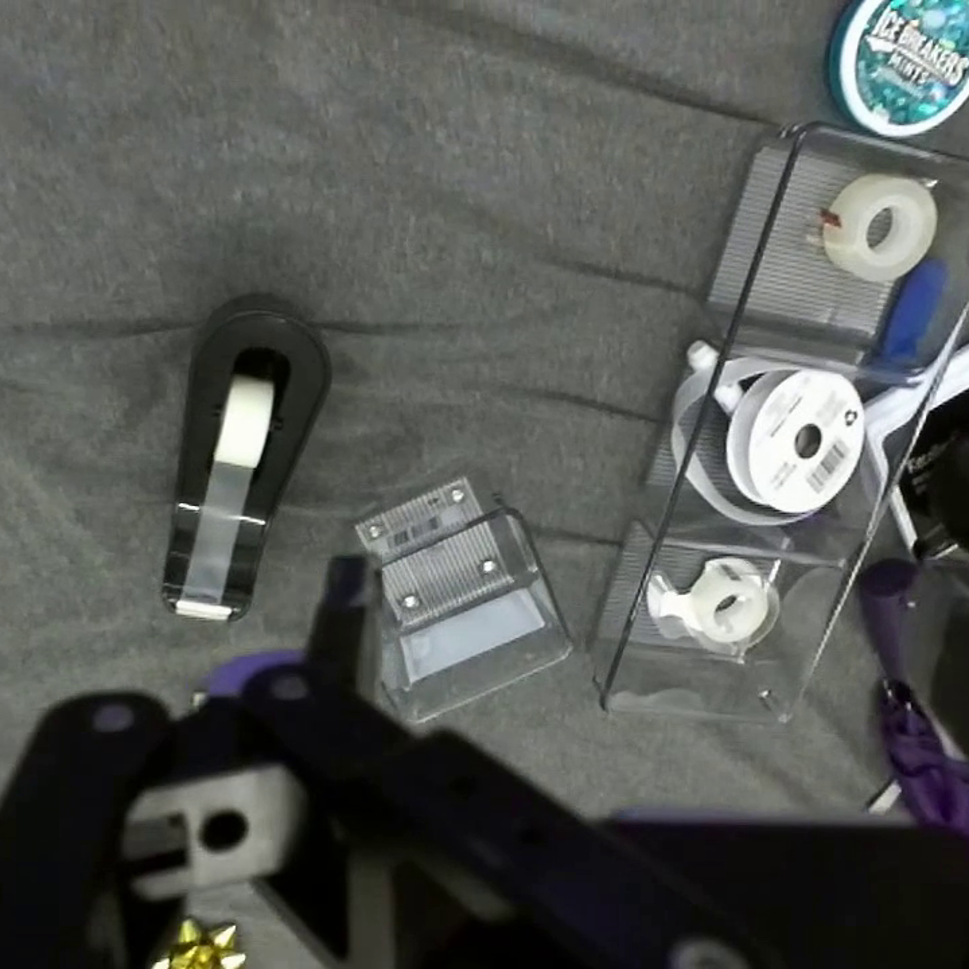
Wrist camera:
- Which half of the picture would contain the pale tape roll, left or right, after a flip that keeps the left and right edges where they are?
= right
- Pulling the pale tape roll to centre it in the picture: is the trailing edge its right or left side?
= right
